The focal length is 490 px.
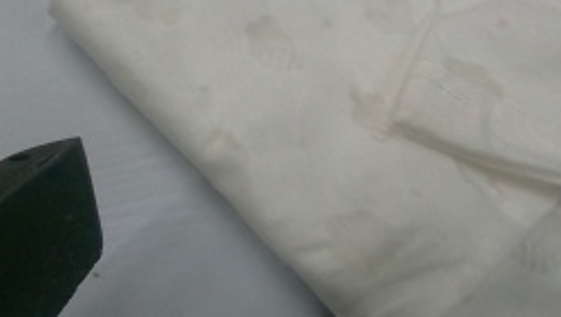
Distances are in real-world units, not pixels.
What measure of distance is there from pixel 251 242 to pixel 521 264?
0.072m

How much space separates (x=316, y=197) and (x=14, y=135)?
0.270 ft

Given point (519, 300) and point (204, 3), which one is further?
point (204, 3)

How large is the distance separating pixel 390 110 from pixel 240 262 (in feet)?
0.187

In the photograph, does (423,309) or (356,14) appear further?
(356,14)

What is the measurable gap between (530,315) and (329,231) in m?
0.059

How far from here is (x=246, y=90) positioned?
0.426 ft

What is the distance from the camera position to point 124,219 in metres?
0.127

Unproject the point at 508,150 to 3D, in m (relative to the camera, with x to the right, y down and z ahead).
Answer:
(0.061, -0.002, 0.128)

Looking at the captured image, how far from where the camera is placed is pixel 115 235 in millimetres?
125

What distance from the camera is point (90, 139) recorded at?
0.134 m

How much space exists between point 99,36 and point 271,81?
0.047 m

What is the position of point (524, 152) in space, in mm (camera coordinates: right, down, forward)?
(67, -2, 130)

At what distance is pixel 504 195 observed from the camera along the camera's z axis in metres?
0.124

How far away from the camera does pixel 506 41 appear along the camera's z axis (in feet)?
0.463

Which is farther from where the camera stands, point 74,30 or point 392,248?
point 74,30

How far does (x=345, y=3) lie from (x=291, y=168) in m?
0.056

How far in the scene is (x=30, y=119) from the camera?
13.5 centimetres

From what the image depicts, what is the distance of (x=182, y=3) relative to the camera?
140 millimetres

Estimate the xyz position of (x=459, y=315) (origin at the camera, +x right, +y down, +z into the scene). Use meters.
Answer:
(0.046, 0.040, 0.120)

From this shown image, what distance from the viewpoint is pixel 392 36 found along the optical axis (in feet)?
0.468
